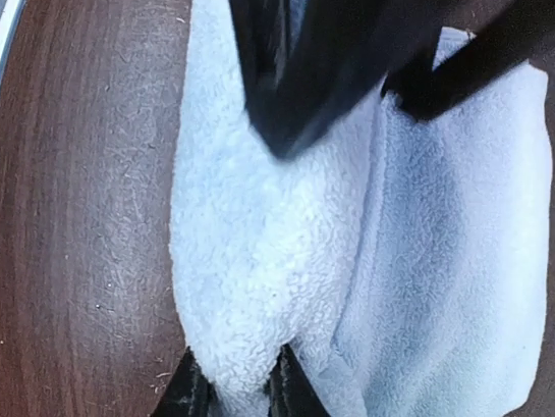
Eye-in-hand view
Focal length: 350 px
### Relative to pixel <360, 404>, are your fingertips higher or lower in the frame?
higher

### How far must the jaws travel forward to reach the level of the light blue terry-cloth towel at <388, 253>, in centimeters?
2.4cm

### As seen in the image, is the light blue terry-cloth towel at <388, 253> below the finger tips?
no

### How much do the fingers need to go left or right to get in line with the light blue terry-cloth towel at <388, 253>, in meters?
0.050m right

